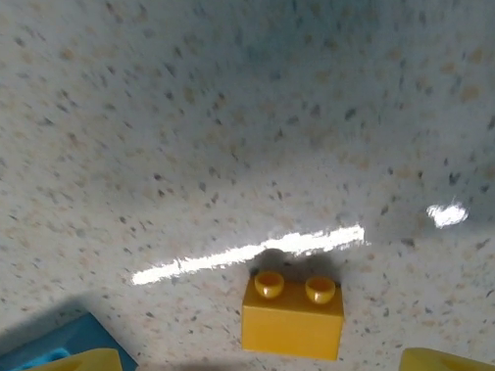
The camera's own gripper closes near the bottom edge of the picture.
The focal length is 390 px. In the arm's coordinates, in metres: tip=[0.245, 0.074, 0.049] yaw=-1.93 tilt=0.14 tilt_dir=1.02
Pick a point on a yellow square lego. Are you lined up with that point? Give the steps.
Yellow square lego: at (285, 324)
Going straight down, the gripper lands at: (271, 295)
Gap right in the picture ≈ 0.004 m
Gap up in the picture ≈ -0.009 m
Picture right, in the arm's axes = (cos(yaw), sin(yaw)) = (cos(-1.93), sin(-1.93)) = (-0.352, -0.936)
Picture up, in the arm's axes = (-sin(yaw), cos(yaw)) = (0.936, -0.352)
Move = gap right × picture right + gap up × picture up = 0.004 × (-0.352, -0.936) + (-0.009) × (0.936, -0.352) = (-0.010, -0.001) m
New position = tip + move = (0.245, 0.074) + (-0.010, -0.001) = (0.235, 0.073) m
Distance to move = √((-0.010)² + (-0.001)²) = 0.010 m
Lined up (within 0.02 m)? 0.010 < 0.02, so yes
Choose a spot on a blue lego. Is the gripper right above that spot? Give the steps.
Blue lego: at (80, 336)
Going straight down, the gripper lands at: (271, 295)
Gap right in the picture ≈ -0.072 m
Gap up in the picture ≈ -0.026 m
Picture right, in the arm's axes = (cos(yaw), sin(yaw)) = (cos(-1.93), sin(-1.93)) = (-0.352, -0.936)
Picture up, in the arm's axes = (-sin(yaw), cos(yaw)) = (0.936, -0.352)
Move = gap right × picture right + gap up × picture up = -0.072 × (-0.352, -0.936) + (-0.026) × (0.936, -0.352) = (0.001, 0.077) m
New position = tip + move = (0.245, 0.074) + (0.001, 0.077) = (0.246, 0.151) m
Distance to move = √(0.001² + 0.077²) = 0.077 m
Lined up (within 0.02 m)? 0.077 ≥ 0.02, so no
